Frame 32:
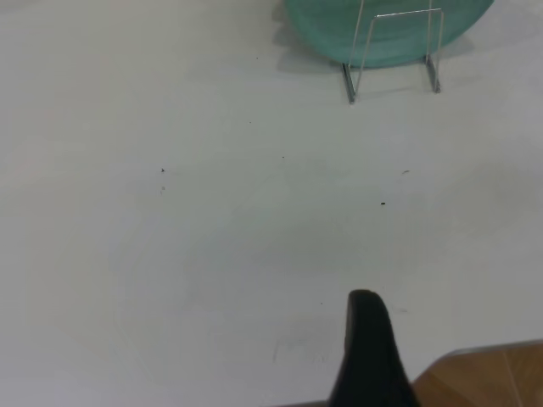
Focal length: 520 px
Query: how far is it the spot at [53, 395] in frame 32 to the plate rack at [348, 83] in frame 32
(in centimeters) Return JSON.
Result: {"answer_cm": 39.1}
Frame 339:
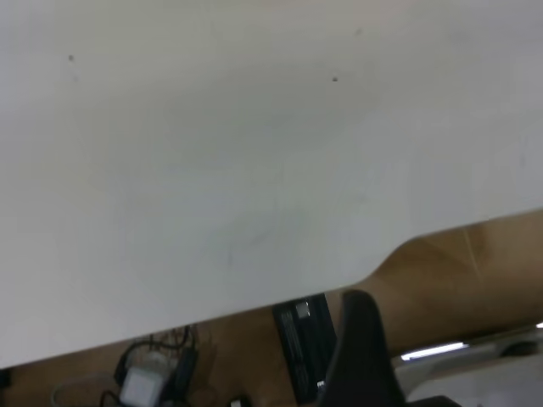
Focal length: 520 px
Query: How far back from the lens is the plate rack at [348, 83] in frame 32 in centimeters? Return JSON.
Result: {"answer_cm": 52.8}
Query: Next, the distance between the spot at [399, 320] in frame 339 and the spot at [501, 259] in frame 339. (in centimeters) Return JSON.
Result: {"answer_cm": 25.7}
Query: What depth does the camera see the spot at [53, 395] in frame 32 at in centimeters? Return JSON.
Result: {"answer_cm": 42.4}
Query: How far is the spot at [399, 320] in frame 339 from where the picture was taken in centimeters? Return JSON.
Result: {"answer_cm": 112.8}
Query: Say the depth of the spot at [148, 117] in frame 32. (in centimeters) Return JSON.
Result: {"answer_cm": 53.7}
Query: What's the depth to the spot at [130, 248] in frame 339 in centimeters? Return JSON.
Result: {"answer_cm": 40.3}
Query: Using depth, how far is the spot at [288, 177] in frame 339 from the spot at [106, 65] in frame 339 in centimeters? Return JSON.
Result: {"answer_cm": 17.3}
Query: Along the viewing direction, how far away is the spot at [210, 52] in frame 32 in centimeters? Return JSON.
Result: {"answer_cm": 56.6}
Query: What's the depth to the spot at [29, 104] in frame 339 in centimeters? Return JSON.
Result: {"answer_cm": 42.1}
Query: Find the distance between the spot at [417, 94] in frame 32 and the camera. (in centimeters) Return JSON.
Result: {"answer_cm": 51.8}
